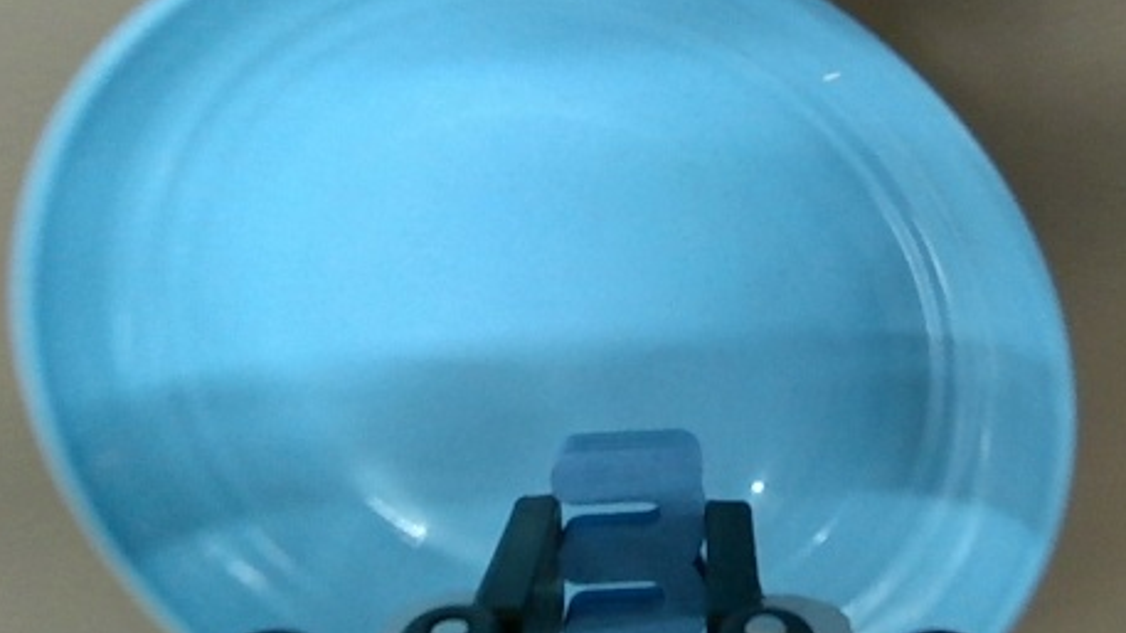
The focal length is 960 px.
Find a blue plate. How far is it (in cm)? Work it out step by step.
Position in the image: (444, 183)
Edge pixels: (13, 277), (1045, 277)
Size in pixels = 1045 - 13 = 1032 px
Real size ~ 18.2 cm
Depth = focal length * real size / size in pixels = 960 * 18.2 / 1032 = 16.9 cm
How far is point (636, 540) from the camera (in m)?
0.151
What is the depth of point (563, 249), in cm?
18.3
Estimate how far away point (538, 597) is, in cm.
13.6
